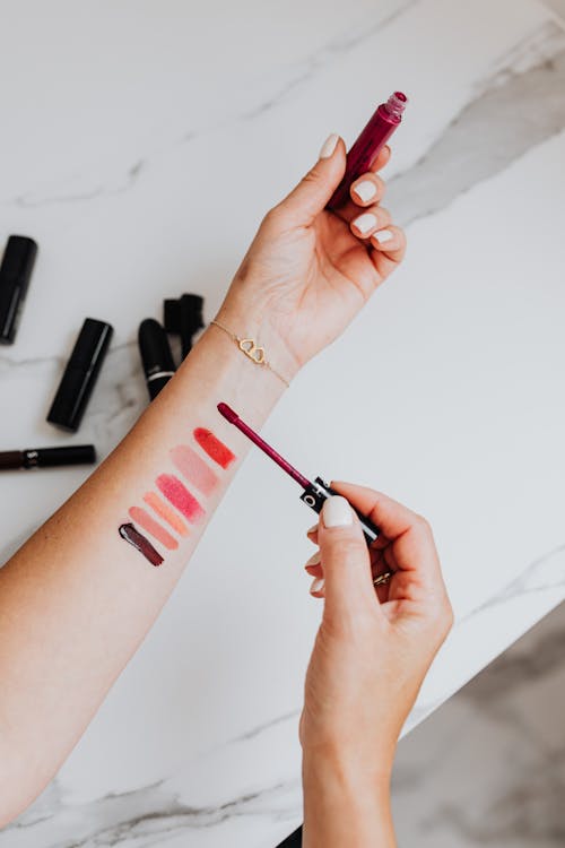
Tell me how far into the scene the lip gloss applicator wand @ <307, 485> sits, measured from the camera. Give it in metres.
=> 0.602 metres
How much distance separates the camera from the black cosmetic cap @ <80, 374>? Give it in metres.
=> 0.687 metres
Checking: how far is the gold bracelet @ <251, 351> from my camera right now? Give it in metres.
=> 0.687 metres
Does the lipstick swatch @ <180, 496> appear closer to the camera than point <208, 78> in this picture? (Y/N)
=> Y
